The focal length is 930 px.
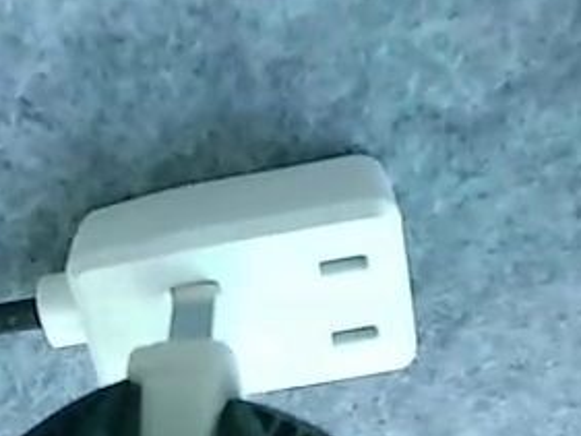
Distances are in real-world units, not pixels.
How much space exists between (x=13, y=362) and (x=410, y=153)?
0.232 feet

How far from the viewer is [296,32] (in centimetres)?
12.1

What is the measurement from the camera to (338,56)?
123mm

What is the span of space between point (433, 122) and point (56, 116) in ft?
0.17

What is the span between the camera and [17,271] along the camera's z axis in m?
0.14

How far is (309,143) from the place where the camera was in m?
0.13

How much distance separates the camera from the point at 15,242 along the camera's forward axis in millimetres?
138

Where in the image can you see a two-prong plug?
(185, 377)

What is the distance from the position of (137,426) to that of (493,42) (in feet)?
0.22

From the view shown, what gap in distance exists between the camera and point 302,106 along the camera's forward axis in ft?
0.42

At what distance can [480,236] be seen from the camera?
137mm

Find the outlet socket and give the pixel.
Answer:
(292, 267)

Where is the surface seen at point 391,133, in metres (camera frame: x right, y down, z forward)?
(0.014, -0.012, 0.129)

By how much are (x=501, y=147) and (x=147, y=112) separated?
0.160 feet

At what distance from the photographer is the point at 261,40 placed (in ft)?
0.40

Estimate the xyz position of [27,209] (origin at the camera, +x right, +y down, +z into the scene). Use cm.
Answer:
(-3.8, -0.1, 13.5)
